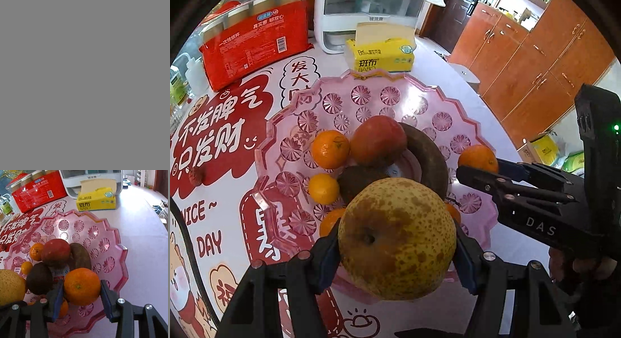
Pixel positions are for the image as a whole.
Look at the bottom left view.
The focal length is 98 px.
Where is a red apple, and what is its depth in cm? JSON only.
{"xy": [55, 252], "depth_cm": 18.2}
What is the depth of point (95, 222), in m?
0.202
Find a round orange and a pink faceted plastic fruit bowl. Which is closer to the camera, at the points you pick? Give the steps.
Round orange: at (82, 286), depth ~ 9.8 cm
Pink faceted plastic fruit bowl: at (121, 261), depth ~ 14.2 cm
Compare the depths: 9.8 < 14.2
Closer to the camera: round orange
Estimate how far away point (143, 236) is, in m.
0.228
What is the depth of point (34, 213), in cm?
42.0
